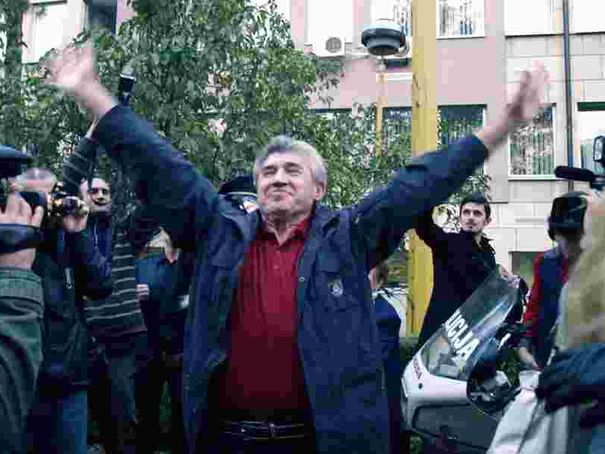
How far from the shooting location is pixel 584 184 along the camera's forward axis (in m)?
15.9

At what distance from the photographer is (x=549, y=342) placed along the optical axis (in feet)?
10.8

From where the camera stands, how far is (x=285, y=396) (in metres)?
2.53

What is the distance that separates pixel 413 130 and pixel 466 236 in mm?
1314

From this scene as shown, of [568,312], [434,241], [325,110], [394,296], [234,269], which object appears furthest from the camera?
[325,110]

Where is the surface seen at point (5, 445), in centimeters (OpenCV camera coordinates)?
(-64, 47, 163)

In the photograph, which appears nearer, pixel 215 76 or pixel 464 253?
pixel 464 253

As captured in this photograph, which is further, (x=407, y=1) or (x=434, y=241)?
(x=407, y=1)

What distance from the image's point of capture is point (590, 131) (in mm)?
15984

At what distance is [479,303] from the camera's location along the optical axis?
3368 mm

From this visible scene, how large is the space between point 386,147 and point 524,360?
7.29m

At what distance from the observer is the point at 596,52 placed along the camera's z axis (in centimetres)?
1592

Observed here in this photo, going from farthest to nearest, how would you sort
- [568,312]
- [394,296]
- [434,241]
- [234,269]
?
[394,296], [434,241], [234,269], [568,312]

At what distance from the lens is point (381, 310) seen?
192 inches

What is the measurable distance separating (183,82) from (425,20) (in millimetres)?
2240

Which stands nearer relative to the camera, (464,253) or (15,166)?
(15,166)

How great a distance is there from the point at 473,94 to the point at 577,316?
14809mm

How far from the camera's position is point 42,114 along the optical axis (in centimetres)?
729

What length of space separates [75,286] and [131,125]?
1.30 meters

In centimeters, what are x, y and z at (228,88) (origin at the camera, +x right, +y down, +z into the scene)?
(-73, -136, 741)

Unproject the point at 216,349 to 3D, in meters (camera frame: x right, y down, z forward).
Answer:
(-0.29, 0.41, 2.56)

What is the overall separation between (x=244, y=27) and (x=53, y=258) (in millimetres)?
4336

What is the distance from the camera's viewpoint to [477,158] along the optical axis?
8.49 feet
